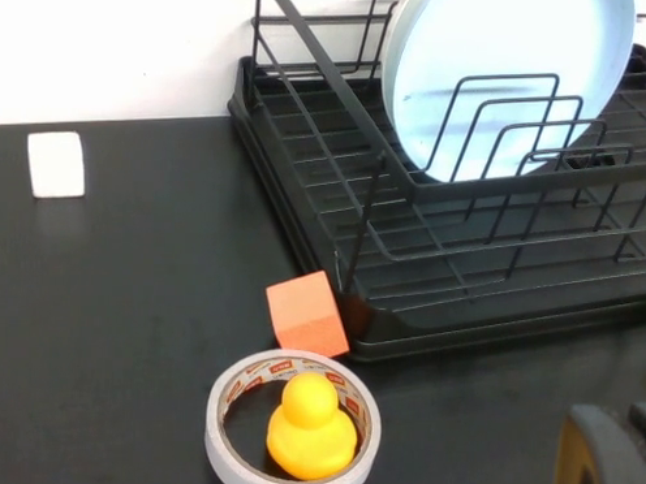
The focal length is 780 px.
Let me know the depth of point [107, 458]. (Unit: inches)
16.3 inches.

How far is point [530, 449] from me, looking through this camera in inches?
18.2 inches.

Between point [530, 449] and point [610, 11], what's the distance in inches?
13.5 inches.

